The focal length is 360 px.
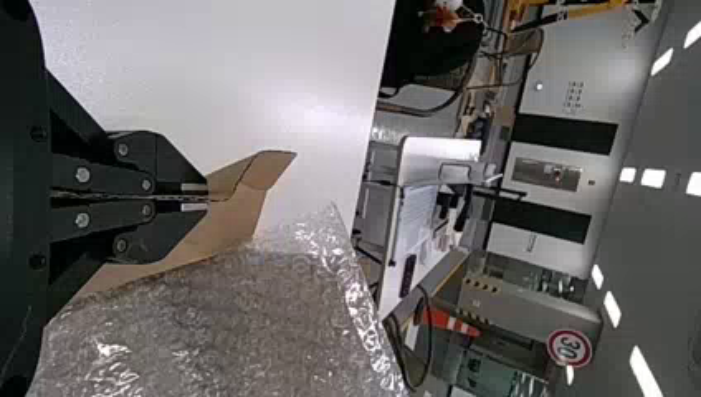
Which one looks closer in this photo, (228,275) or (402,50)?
(228,275)

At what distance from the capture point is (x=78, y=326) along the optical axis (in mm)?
204

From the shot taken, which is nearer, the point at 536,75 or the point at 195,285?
the point at 195,285

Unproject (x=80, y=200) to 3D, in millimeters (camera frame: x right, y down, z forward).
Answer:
(-90, 1, 118)

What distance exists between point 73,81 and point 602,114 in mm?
8938

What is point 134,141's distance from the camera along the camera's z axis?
0.14 meters

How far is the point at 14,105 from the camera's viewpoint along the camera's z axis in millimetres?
86

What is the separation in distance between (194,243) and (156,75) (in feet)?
0.39

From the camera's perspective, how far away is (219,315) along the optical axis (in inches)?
9.06

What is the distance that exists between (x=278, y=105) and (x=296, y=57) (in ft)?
0.18

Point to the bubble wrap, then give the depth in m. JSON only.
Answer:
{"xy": [214, 330], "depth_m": 0.226}

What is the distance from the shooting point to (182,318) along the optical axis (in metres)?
0.23

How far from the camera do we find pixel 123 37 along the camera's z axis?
22.3 cm

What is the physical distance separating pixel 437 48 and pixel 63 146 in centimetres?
121.5

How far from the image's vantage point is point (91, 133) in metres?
0.13

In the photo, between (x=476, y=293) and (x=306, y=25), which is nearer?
(x=306, y=25)

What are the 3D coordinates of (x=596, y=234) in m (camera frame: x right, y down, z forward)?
(5.330, 0.805, 7.718)

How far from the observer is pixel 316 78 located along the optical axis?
0.40 meters
